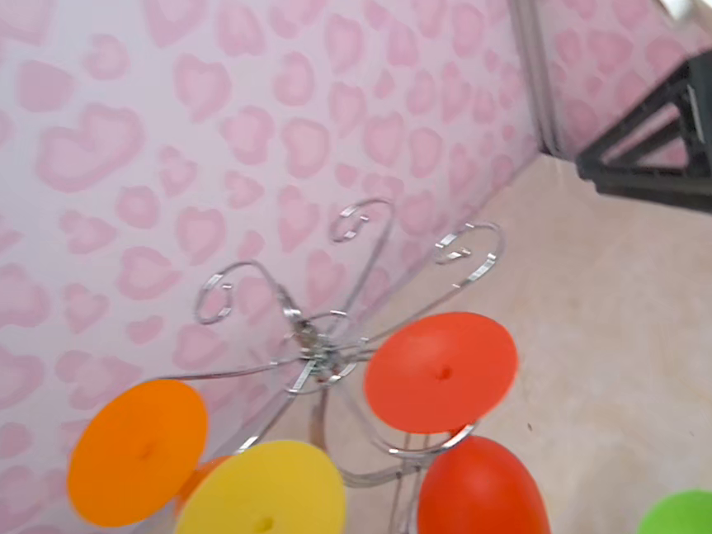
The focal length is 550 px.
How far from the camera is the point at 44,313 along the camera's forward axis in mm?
637

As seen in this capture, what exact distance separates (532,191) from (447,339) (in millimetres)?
657

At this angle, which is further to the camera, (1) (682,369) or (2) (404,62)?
(2) (404,62)

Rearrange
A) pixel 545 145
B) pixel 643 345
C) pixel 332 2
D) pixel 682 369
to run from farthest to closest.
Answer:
1. pixel 545 145
2. pixel 332 2
3. pixel 643 345
4. pixel 682 369

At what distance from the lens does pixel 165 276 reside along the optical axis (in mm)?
690

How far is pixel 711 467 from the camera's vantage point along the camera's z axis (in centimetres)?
47.9

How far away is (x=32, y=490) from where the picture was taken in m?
0.685

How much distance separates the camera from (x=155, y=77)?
622mm

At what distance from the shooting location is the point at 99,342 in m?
0.675

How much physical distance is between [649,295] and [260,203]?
19.61 inches

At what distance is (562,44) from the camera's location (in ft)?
2.727

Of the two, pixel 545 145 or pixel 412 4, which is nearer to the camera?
pixel 412 4

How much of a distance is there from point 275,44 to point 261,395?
43.0 cm

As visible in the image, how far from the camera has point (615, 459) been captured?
528mm

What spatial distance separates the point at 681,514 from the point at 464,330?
211 millimetres

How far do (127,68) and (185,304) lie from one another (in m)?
0.251

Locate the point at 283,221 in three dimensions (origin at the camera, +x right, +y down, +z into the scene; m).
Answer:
(-0.085, -0.055, 0.747)

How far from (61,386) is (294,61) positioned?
42.1 centimetres

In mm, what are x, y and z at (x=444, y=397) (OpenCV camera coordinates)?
(42, 56, 251)

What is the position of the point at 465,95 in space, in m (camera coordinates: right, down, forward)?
(0.174, -0.249, 0.839)

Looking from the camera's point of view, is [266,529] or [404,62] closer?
[266,529]

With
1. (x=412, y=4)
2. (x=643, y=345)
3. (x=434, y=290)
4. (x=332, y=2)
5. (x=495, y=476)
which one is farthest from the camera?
(x=434, y=290)

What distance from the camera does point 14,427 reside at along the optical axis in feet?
2.153
